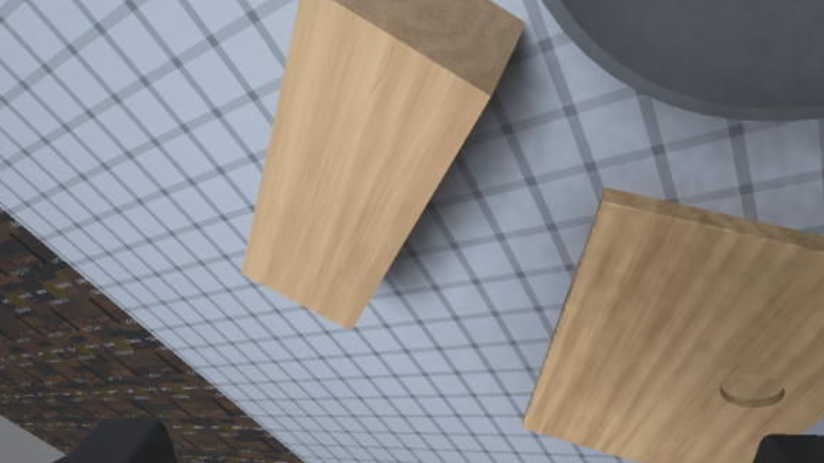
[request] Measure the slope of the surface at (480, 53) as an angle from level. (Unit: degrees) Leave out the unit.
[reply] 90
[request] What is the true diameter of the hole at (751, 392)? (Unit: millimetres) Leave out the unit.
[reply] 24
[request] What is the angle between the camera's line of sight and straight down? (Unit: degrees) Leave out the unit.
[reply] 46
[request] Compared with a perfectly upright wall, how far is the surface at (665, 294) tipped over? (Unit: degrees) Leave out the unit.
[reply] 90
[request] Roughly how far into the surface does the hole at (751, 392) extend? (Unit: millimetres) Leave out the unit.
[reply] 4
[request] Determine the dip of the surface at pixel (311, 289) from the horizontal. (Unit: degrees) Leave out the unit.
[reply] 0
